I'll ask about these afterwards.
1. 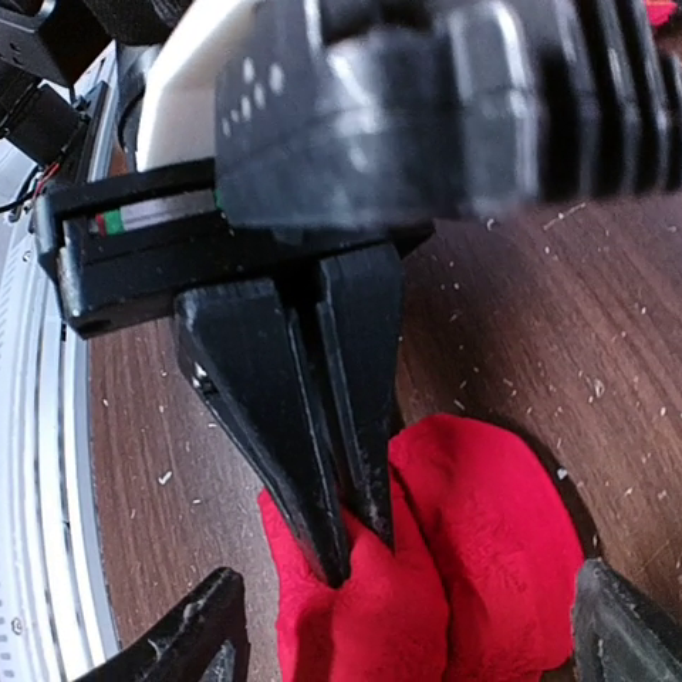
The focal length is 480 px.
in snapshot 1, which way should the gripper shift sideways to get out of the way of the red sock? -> left
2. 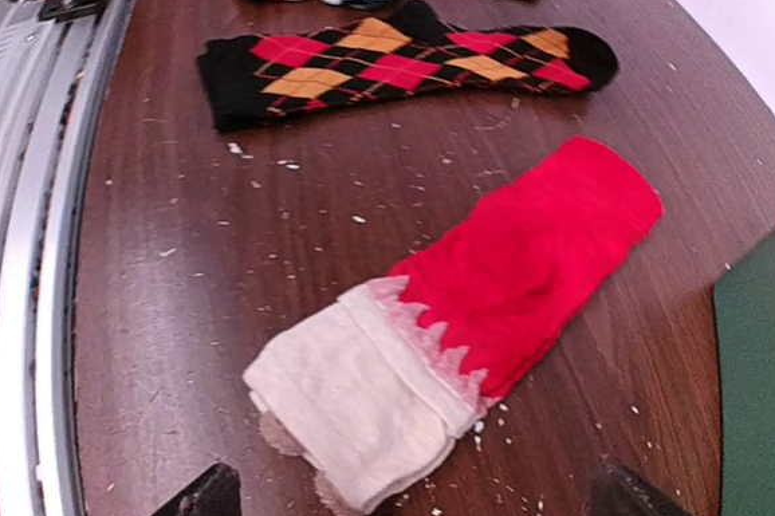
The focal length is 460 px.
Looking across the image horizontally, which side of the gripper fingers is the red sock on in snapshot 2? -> right
